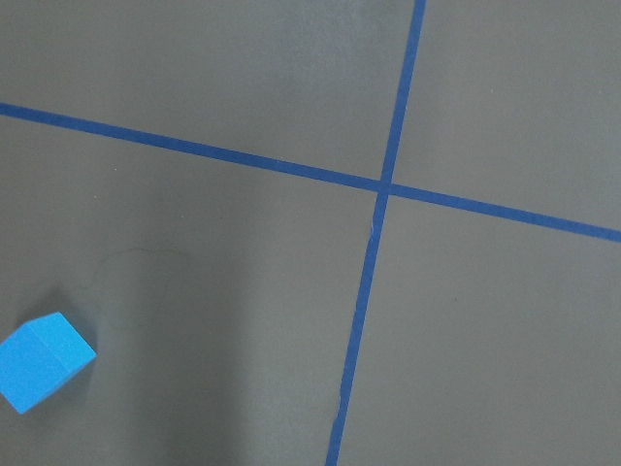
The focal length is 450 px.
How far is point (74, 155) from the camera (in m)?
0.38
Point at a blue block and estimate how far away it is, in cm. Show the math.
Location: (44, 353)
Edge pixels: (13, 332), (60, 386)
Size in pixels = sqrt((60 - 13)^2 + (386 - 332)^2) = 72 px
Real size: about 5.3 cm
Depth = focal length * real size / size in pixels = 450 * 5.3 / 72 = 33.1 cm
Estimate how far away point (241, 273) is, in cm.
39.1
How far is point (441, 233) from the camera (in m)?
0.40
